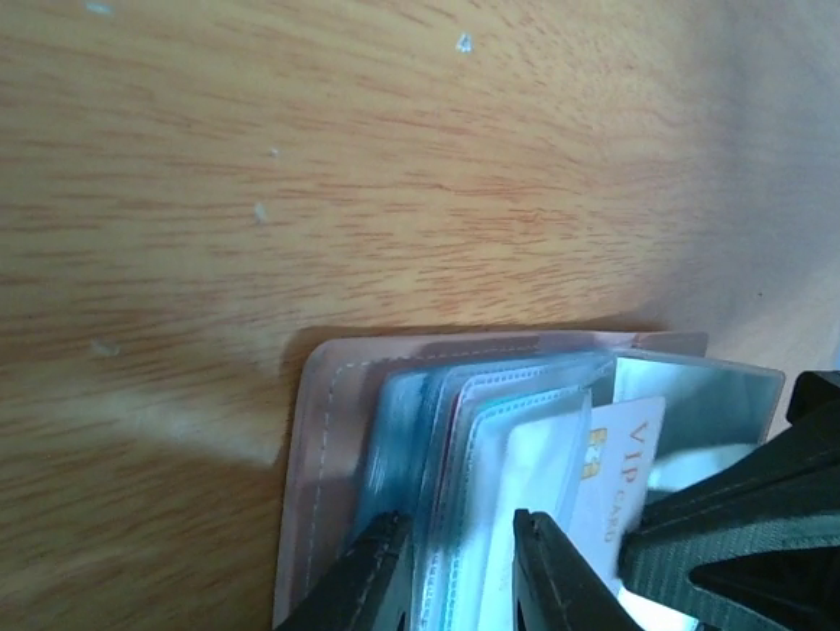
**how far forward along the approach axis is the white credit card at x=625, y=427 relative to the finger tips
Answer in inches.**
1.4 in.

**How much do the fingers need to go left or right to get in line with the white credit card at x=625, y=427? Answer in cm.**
3.7 cm to the right.

